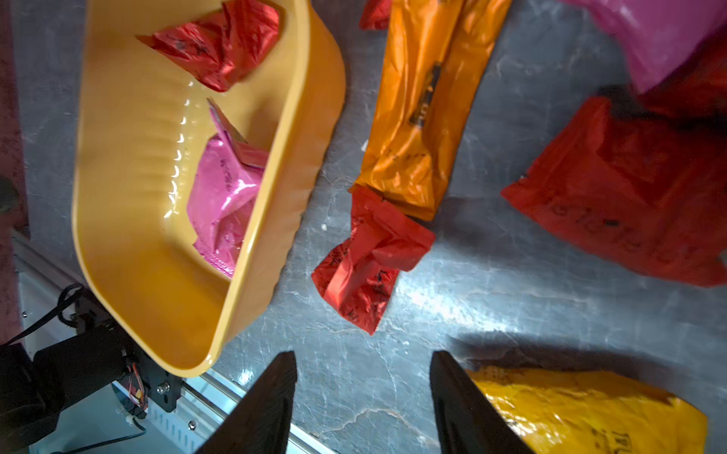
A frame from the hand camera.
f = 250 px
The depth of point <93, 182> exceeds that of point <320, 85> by 0.068 m.
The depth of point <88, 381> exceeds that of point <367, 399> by 0.066 m.
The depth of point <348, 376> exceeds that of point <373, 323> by 0.040 m.
